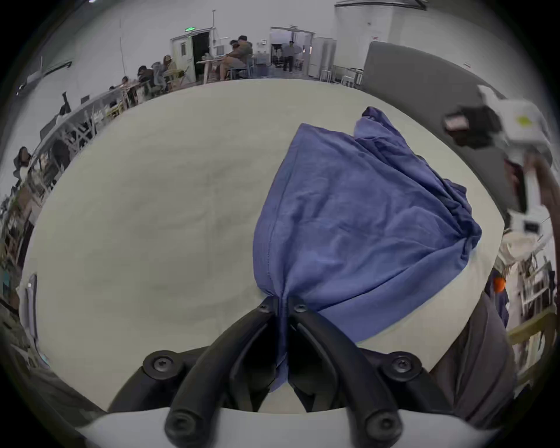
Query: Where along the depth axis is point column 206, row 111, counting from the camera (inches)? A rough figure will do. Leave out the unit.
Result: 16
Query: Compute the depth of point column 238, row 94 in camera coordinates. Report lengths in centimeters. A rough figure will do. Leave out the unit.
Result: 54
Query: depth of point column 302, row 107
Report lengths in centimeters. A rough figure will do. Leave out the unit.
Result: 43
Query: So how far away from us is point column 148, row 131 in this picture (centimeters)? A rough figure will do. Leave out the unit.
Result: 34
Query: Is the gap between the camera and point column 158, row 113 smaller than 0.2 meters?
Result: No
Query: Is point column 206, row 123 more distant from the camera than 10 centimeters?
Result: Yes
